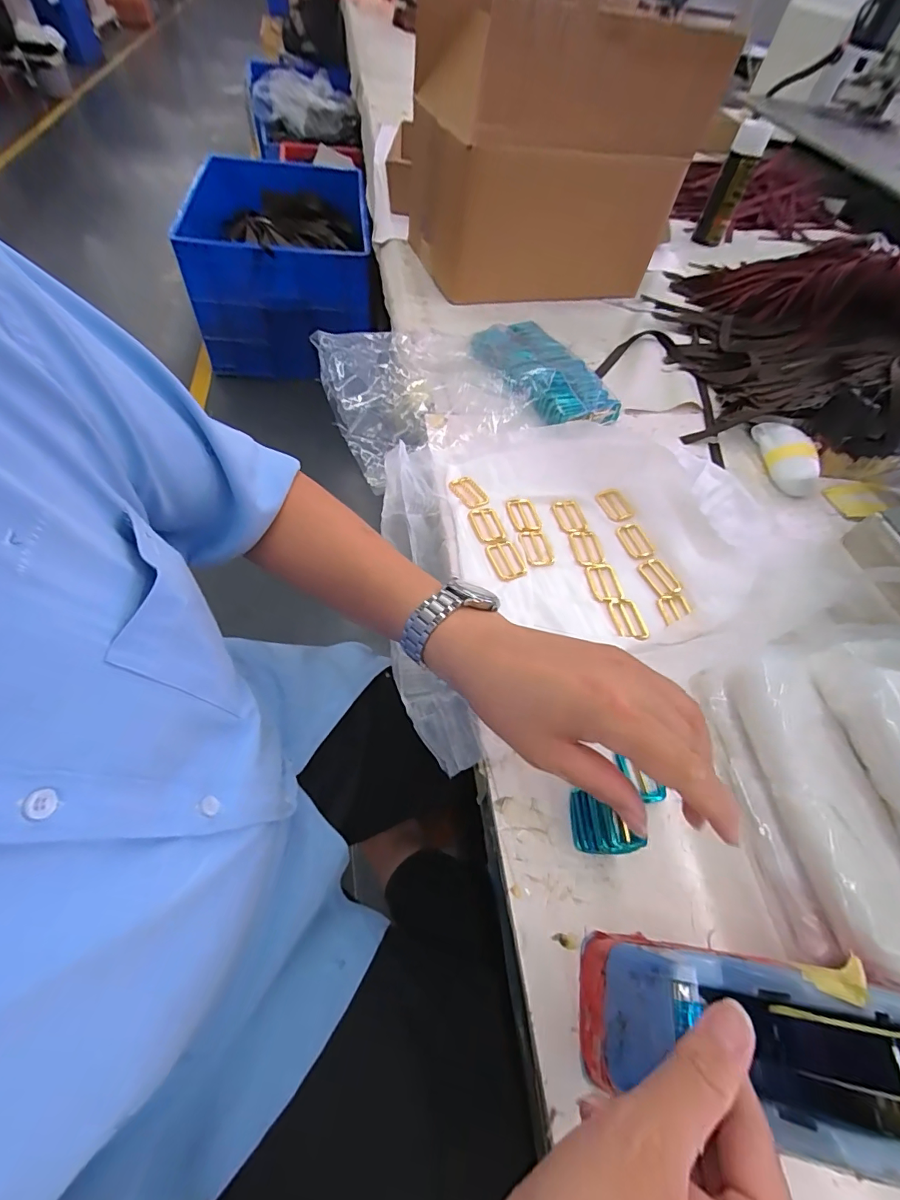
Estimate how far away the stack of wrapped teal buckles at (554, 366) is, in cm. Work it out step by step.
Edge pixels: (494, 325), (600, 422)
Physical size ≈ 19.5 cm
Size in the image = sqrt((600 - 494)^2 + (422 - 325)^2) = 144 px
Focal length ≈ 460 px
Depth = focal length * physical size / size in the image = 460 * 19.5 / 144 = 62.3 cm
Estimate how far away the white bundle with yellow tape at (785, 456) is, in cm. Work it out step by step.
Edge pixels: (771, 422), (803, 498)
Physical size ≈ 10.7 cm
Size in the image = sqrt((803 - 771)^2 + (498 - 422)^2) = 82 px
Depth = focal length * physical size / size in the image = 460 * 10.7 / 82 = 60.0 cm
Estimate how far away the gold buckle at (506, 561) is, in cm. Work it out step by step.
Edge pixels: (494, 543), (512, 581)
Physical size ≈ 4.2 cm
Size in the image = sqrt((512 - 494)^2 + (581 - 543)^2) = 42 px
Depth = focal length * physical size / size in the image = 460 * 4.2 / 42 = 46.0 cm
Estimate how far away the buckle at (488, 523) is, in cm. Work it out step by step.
Edge pixels: (479, 508), (494, 542)
Physical size ≈ 4.0 cm
Size in the image = sqrt((494 - 479)^2 + (542 - 508)^2) = 37 px
Depth = focal length * physical size / size in the image = 460 * 4.0 / 37 = 49.7 cm
